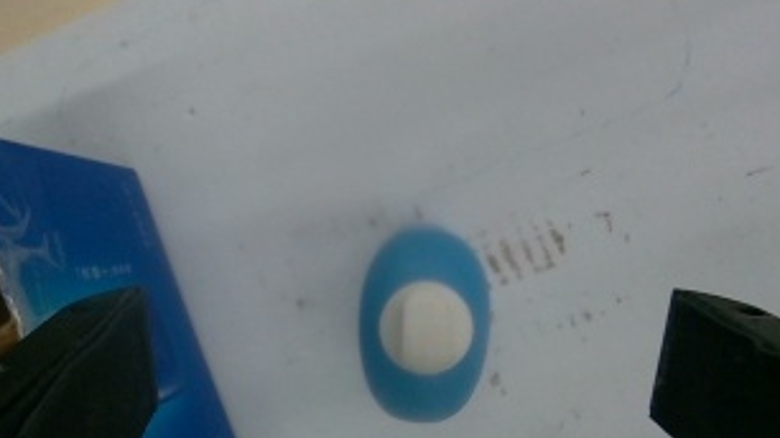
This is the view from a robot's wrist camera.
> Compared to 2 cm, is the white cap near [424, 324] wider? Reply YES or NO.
YES.
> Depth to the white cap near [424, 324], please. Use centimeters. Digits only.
19.1
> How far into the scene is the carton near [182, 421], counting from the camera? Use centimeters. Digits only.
34.0
